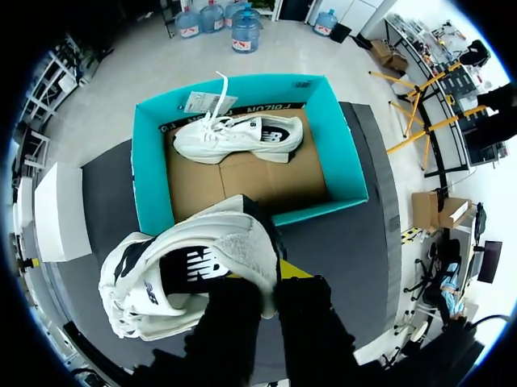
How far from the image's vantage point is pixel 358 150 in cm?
46.0

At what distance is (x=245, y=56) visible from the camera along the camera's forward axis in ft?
4.07

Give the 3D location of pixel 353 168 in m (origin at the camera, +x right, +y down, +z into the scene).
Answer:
(0.161, -0.057, 0.299)

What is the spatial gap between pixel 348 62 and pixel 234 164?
7.267 ft

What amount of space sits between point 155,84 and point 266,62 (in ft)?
3.62

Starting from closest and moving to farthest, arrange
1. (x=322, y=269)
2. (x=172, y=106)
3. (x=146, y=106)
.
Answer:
(x=146, y=106)
(x=172, y=106)
(x=322, y=269)

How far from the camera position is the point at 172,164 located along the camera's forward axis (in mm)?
368

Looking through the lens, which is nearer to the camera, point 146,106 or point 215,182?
point 146,106

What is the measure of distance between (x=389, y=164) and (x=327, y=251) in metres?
0.38

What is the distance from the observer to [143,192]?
9.43 inches

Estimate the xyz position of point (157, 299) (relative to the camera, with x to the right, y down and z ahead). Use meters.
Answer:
(-0.085, 0.076, 0.089)

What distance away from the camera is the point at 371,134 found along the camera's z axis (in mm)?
475

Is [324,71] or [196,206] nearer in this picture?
[196,206]

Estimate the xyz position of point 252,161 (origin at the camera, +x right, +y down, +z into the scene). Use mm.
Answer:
(-44, -88, 400)

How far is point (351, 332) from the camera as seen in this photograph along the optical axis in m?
0.43

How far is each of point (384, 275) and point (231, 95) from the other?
0.71 metres

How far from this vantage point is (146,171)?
0.853 ft

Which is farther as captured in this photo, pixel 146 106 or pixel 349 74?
pixel 349 74

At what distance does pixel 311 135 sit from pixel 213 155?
259 mm

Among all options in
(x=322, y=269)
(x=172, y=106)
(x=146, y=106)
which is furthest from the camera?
(x=322, y=269)

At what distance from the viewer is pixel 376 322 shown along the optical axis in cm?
44.6

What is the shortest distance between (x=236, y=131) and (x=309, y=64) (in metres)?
1.72

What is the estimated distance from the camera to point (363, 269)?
17.35 inches
